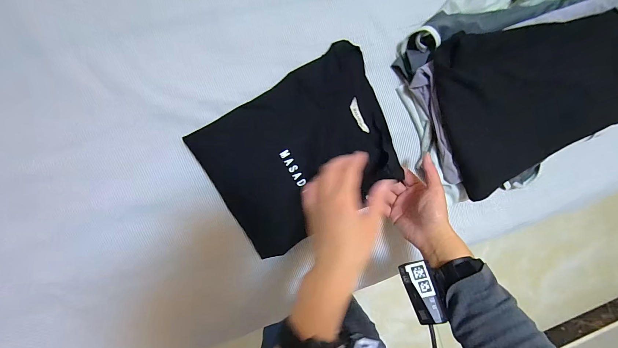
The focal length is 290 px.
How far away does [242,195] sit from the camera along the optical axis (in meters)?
0.408

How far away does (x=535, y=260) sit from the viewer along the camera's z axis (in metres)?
1.134

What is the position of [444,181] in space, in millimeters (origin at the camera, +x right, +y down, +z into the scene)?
(216, 12, 457)

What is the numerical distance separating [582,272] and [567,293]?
101mm

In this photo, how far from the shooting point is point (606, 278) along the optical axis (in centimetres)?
117.3

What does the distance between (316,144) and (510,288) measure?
3.973 ft

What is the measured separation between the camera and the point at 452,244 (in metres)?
0.363

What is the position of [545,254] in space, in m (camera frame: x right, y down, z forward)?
(0.933, 0.318, 1.125)

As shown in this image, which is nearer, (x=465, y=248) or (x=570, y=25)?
(x=465, y=248)

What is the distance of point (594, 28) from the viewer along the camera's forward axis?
0.410 meters

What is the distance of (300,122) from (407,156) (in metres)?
0.189

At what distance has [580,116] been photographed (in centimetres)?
43.4

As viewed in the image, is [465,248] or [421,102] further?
[421,102]

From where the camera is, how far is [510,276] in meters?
1.138

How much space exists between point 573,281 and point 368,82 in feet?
4.359

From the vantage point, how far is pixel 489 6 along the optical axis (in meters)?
0.441

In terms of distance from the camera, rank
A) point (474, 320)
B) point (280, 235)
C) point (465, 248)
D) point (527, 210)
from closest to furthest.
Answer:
point (474, 320) < point (465, 248) < point (280, 235) < point (527, 210)

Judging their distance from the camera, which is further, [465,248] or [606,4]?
[606,4]

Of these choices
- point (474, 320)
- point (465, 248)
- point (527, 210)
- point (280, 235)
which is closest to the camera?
point (474, 320)

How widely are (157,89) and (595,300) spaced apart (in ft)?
5.585

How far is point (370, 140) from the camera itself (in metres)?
0.428

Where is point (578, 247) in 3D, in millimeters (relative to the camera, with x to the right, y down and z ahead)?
(1056, 286, 1120)

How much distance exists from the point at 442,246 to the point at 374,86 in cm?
24.5
